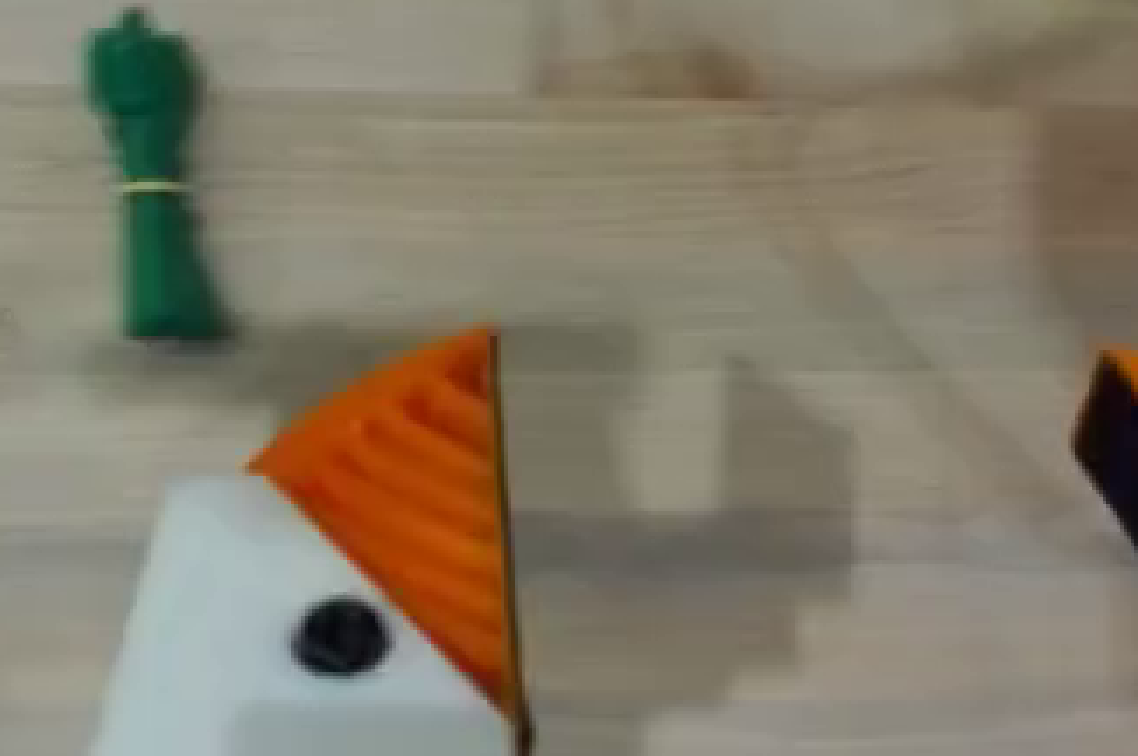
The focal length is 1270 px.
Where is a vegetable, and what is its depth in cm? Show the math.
Location: (152, 218)
Edge pixels: (134, 7), (175, 341)
Size in pixels = sqrt((175 - 134)^2 + (341 - 7)^2) = 337 px
Actual size ≈ 10.2 cm
Distance = focal length * actual size / size in pixels = 1270 * 10.2 / 337 = 38.4 cm
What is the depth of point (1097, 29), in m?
0.450
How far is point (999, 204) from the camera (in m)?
0.440
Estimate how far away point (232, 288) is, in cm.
40.8
